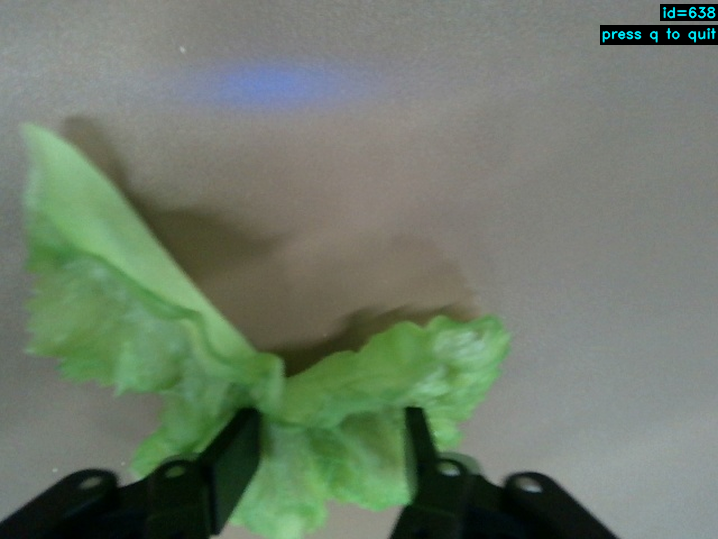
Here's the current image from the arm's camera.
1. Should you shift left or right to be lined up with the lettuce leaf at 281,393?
left
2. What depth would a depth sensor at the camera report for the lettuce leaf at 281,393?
roughly 129mm
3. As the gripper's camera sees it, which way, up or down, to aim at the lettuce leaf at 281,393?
up
